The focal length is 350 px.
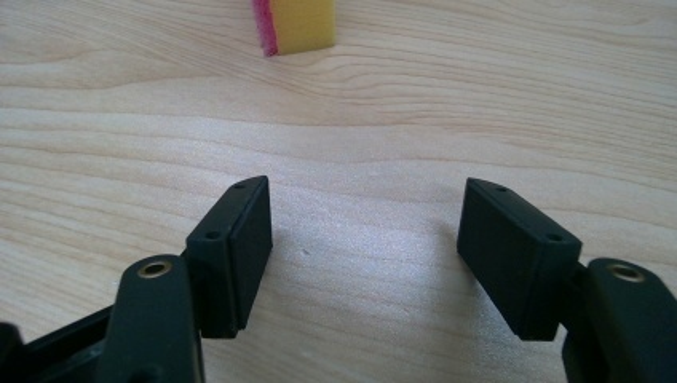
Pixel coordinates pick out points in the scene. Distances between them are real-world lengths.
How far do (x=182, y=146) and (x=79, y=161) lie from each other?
36 millimetres

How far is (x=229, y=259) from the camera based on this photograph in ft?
0.222

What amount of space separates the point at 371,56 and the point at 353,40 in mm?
13

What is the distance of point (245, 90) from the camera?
5.49 inches

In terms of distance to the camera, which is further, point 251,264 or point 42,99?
point 42,99

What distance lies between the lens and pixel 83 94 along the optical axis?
13.8 cm

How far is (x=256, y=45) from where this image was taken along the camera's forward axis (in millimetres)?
152

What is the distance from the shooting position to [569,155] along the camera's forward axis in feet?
0.415

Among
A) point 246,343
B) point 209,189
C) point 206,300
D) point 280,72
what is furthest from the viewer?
point 280,72

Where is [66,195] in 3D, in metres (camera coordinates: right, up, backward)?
(-0.092, -0.001, -0.116)

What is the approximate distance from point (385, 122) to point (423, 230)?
0.045 meters

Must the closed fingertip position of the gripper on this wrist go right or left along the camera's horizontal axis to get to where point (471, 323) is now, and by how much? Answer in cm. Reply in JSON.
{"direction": "right", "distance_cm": 2.9}

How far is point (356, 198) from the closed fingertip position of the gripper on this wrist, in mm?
6

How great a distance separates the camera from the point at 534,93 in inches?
5.55

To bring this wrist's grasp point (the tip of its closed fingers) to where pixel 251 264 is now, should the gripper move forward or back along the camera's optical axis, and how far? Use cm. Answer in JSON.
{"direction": "back", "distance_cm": 3.5}

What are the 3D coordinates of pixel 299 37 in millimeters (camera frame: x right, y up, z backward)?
(-16, 64, -144)

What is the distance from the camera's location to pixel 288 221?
11.3 cm

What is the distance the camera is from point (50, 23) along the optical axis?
15.9 cm

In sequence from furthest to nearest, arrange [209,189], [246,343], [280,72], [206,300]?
[280,72] > [209,189] > [246,343] > [206,300]

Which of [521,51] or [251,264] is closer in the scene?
[251,264]

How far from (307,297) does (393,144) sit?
62 mm

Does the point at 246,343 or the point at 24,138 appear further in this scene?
the point at 24,138

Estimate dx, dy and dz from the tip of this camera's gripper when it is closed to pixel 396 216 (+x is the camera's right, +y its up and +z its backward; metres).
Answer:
(0.010, -0.002, -0.001)

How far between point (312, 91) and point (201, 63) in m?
0.050

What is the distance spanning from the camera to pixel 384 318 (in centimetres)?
9.9

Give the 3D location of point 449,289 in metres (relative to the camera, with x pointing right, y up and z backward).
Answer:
(0.033, -0.029, -0.103)

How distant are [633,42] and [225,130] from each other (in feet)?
0.603
